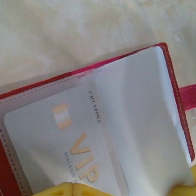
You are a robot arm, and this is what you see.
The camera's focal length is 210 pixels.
the whitish credit card at 64,143 sideways distance from gripper: 4mm to the left
the whitish credit card at 64,143 vert. offset from the tool axis, wrist cam: 17mm up
